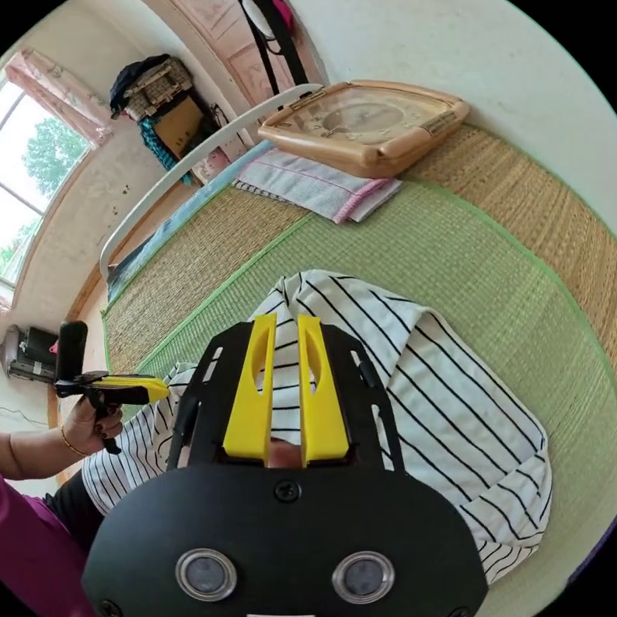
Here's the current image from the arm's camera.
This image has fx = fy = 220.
the surface at x=99, y=247 vs the surface at x=148, y=475 nearer	The surface at x=148, y=475.
the surface at x=471, y=251 vs the surface at x=322, y=155 nearer	The surface at x=471, y=251.
the surface at x=409, y=218 vs the surface at x=178, y=260 nearer	The surface at x=409, y=218.
distance from the surface at x=322, y=155 to the surface at x=409, y=218	7.9 inches.
depth to the surface at x=374, y=208	12.7 inches.
